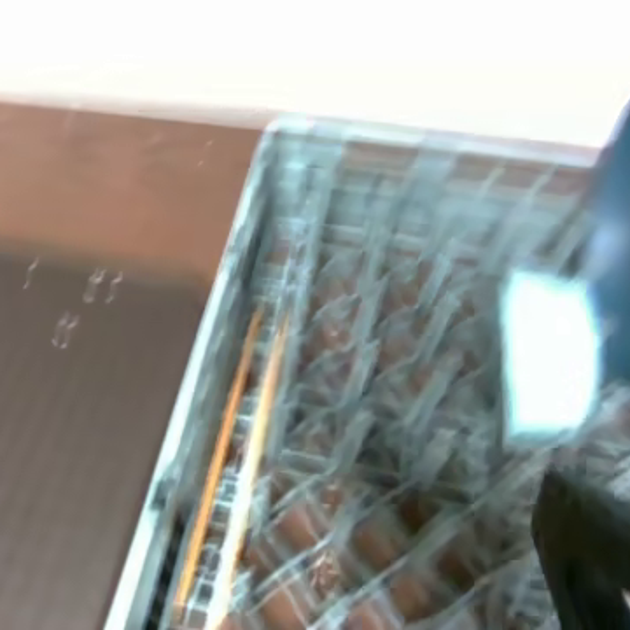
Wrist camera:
In which lateral direction, left or right, does the wooden chopstick at x=212, y=478 sit relative to the gripper? Answer in a sentence.
To center on the wooden chopstick at x=212, y=478, the arm must translate left.
How far does the TCP still need to travel forward to reach the level of the wooden chopstick at x=212, y=478? Answer in a sentence.
The gripper's remaining advance to be level with the wooden chopstick at x=212, y=478 is 24.4 centimetres.
